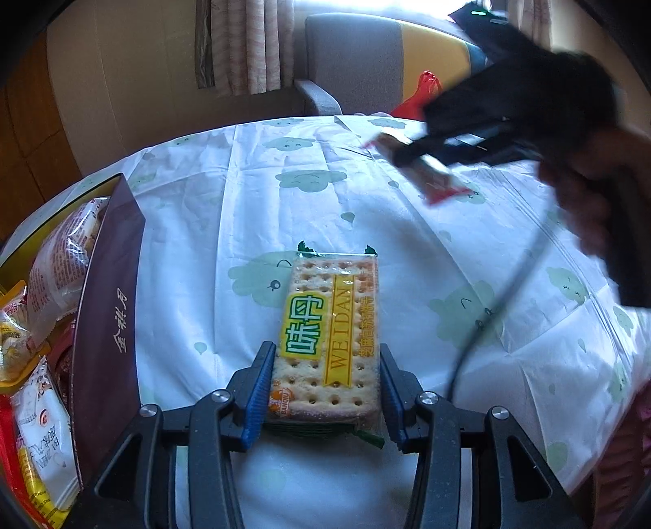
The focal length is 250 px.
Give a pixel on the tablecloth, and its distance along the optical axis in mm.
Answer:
(202,243), 171 mm

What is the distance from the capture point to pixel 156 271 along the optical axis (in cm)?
15.3

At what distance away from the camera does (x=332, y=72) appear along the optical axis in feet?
2.329

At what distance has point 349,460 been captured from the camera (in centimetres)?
9.2

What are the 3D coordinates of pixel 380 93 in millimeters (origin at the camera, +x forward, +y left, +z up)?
(794, -239, 786)

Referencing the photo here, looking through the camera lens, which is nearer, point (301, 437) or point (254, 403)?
point (254, 403)

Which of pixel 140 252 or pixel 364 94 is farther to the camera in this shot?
pixel 364 94

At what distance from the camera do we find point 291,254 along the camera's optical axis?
168 millimetres

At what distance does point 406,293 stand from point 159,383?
6.14 inches

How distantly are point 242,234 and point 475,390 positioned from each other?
0.613 feet

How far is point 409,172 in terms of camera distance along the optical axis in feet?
0.574

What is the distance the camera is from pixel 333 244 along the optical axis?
17.6 cm

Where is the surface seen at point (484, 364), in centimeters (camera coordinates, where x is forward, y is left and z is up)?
(12.0, -9.6, -4.8)

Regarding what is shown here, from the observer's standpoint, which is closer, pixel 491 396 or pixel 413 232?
pixel 491 396

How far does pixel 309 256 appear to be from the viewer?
145 mm

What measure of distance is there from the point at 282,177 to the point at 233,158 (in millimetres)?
84

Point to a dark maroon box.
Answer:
[105,321]

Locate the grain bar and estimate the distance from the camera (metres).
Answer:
(435, 178), 0.160 metres

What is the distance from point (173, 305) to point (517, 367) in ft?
0.729

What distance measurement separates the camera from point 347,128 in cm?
32.5
